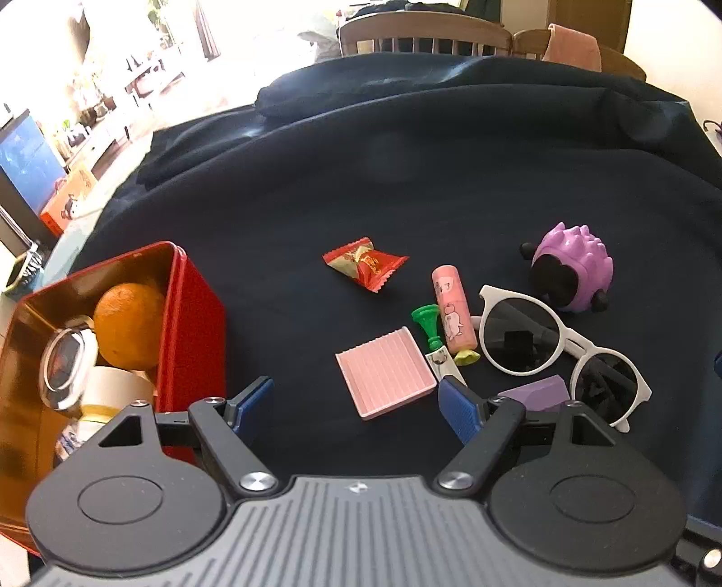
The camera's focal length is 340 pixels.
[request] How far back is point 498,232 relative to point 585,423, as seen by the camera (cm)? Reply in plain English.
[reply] Just about 14.7 cm.
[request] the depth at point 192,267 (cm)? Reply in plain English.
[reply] The depth is 17.4 cm.
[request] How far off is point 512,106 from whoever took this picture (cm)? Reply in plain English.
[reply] It's about 24.9 cm away.
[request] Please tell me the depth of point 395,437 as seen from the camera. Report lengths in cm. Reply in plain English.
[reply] Its depth is about 16.1 cm.
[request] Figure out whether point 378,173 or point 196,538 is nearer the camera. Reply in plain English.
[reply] The nearer one is point 196,538.
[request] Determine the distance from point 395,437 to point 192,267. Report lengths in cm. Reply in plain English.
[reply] ~14.3 cm
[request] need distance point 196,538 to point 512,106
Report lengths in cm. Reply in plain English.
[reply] Best guess: 34.6 cm.
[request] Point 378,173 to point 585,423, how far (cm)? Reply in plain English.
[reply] About 23.1 cm, straight-line.
